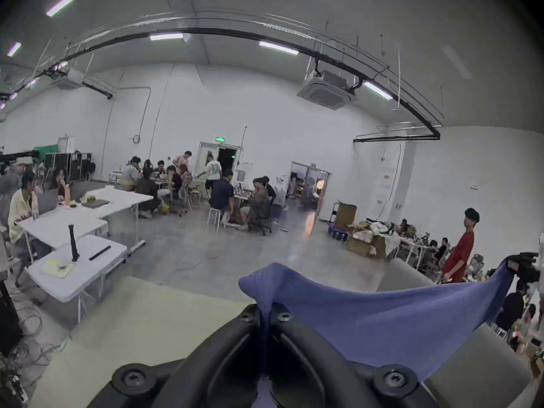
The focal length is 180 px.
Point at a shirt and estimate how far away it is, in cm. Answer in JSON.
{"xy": [223, 191], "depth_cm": 351.9}
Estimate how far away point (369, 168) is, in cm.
690.7
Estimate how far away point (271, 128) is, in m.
6.049
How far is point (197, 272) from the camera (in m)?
2.181
